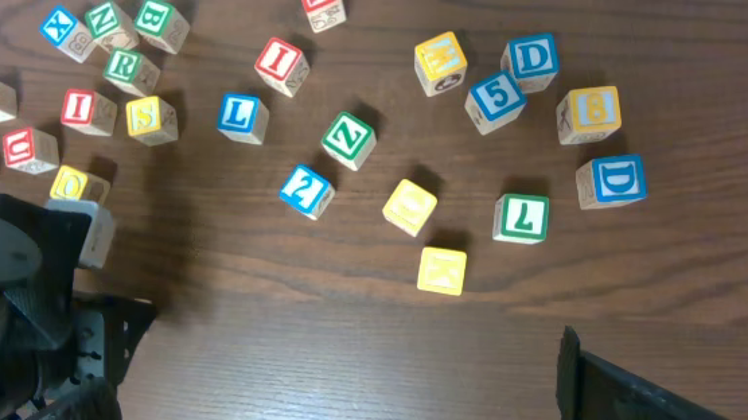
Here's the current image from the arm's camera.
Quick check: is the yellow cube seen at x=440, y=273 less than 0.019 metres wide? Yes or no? No
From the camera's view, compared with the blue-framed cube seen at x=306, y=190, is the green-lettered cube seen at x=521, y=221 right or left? right
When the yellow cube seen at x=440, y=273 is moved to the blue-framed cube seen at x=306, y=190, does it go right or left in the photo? left
